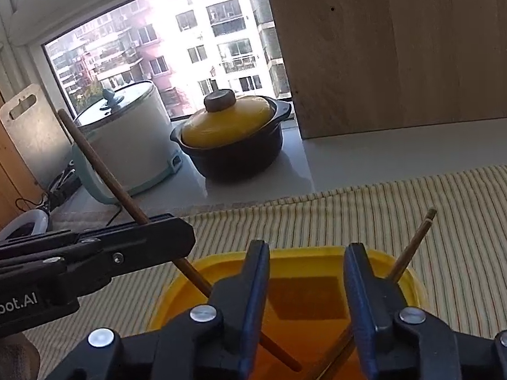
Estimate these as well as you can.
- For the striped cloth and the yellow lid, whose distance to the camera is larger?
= yellow lid
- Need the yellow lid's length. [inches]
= 5.5
